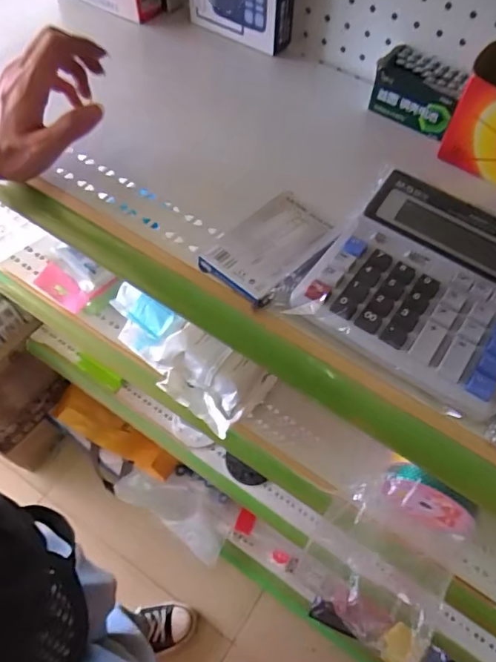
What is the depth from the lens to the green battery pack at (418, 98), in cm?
51.3
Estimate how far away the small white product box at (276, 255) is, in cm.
38.6
